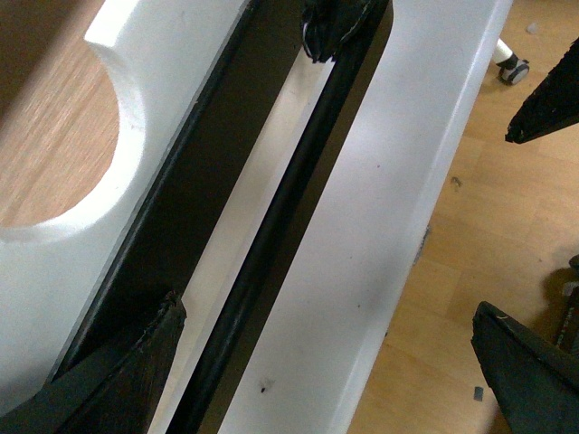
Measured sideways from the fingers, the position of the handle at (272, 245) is 1.3cm left.
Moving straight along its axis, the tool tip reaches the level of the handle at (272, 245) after 0.6cm.
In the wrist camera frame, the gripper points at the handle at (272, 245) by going up.
